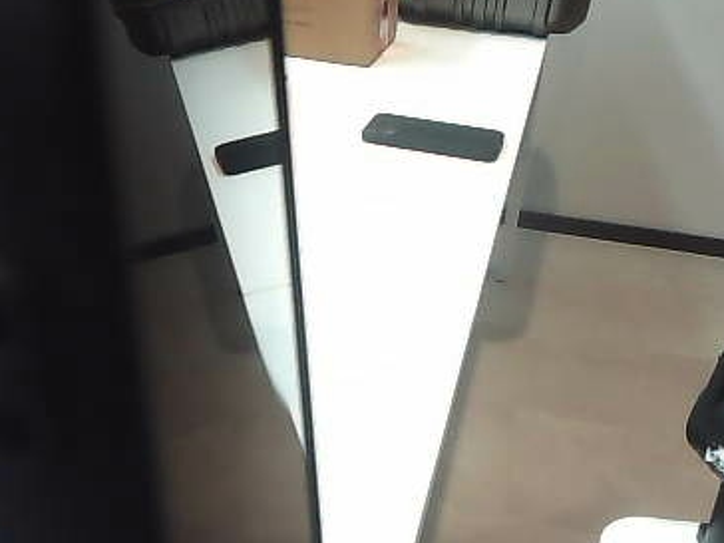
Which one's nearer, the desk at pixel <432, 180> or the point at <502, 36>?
That would be the desk at pixel <432, 180>.

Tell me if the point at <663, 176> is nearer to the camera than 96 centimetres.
No

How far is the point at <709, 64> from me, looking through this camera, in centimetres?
Approximately 207 centimetres.

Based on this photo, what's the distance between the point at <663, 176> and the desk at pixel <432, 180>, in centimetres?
Roughly 141 centimetres in a straight line.

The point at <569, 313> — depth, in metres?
It's roughly 2.13 metres from the lens.

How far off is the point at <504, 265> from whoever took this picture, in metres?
It's 2.27 metres away.

